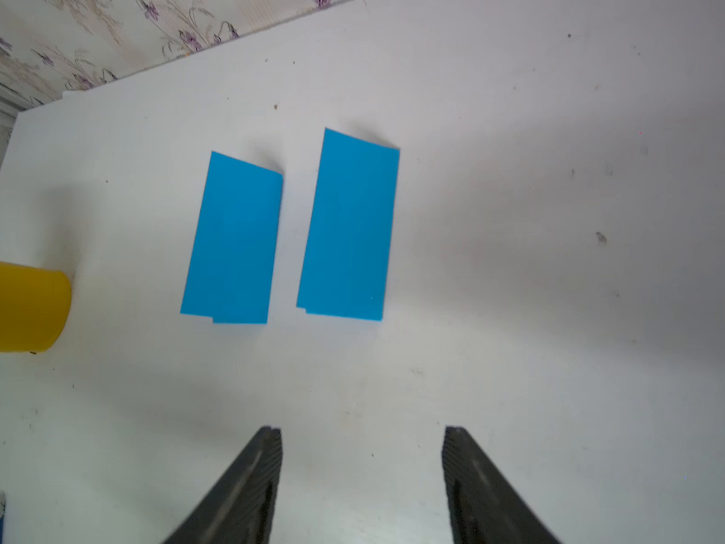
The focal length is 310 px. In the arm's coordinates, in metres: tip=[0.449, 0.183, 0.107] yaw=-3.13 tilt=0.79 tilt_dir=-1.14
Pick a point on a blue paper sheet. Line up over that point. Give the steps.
Blue paper sheet: at (342, 284)
Where the gripper would land: (422, 398)
Gap right in the image ≈ -0.044 m
Gap up in the image ≈ 0.066 m
Image right, in the arm's axes = (cos(yaw), sin(yaw)) = (cos(-3.13), sin(-3.13)) = (-1.000, -0.012)
Image up, in the arm's axes = (-sin(yaw), cos(yaw)) = (0.012, -1.000)
Move = gap right × image right + gap up × image up = -0.044 × (-1.000, -0.012) + 0.066 × (0.012, -1.000) = (0.045, -0.065) m
New position = tip + move = (0.449, 0.183) + (0.045, -0.065) = (0.494, 0.118) m
Distance to move = √(0.045² + (-0.065)²) = 0.079 m
Lined up before moving (within 0.02 m)? 0.079 ≥ 0.02, so no
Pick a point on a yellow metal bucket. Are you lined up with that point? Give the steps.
Yellow metal bucket: at (16, 312)
Where the gripper would land: (422, 398)
Gap right in the image ≈ -0.404 m
Gap up in the image ≈ 0.057 m
Image right, in the arm's axes = (cos(yaw), sin(yaw)) = (cos(-3.13), sin(-3.13)) = (-1.000, -0.012)
Image up, in the arm's axes = (-sin(yaw), cos(yaw)) = (0.012, -1.000)
Move = gap right × image right + gap up × image up = -0.404 × (-1.000, -0.012) + 0.057 × (0.012, -1.000) = (0.405, -0.052) m
New position = tip + move = (0.449, 0.183) + (0.405, -0.052) = (0.854, 0.131) m
Distance to move = √(0.405² + (-0.052)²) = 0.408 m
Lined up (within 0.02 m)? 0.408 ≥ 0.02, so no
